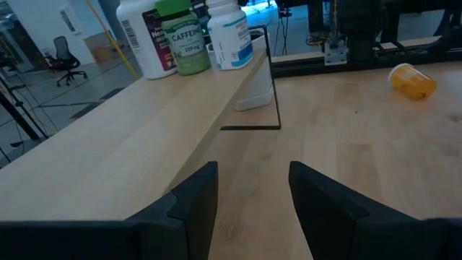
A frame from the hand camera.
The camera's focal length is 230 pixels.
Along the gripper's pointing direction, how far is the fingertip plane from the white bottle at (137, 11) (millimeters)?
Approx. 226mm.
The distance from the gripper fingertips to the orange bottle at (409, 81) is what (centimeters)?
About 43.6cm from the orange bottle at (409, 81).
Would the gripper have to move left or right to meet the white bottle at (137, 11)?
Left, that's it.
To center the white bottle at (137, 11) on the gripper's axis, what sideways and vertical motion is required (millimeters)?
It's 130mm left and 98mm up in the gripper's frame.
